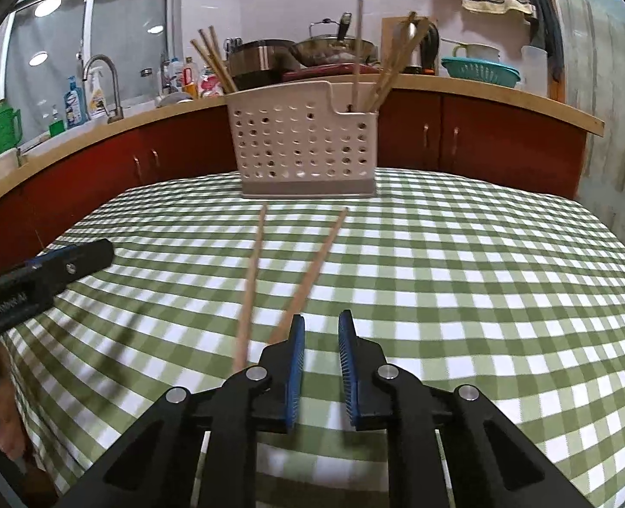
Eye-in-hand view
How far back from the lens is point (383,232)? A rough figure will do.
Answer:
0.25 meters
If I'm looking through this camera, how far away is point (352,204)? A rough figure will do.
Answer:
0.31 meters
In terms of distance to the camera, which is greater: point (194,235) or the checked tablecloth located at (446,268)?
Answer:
point (194,235)
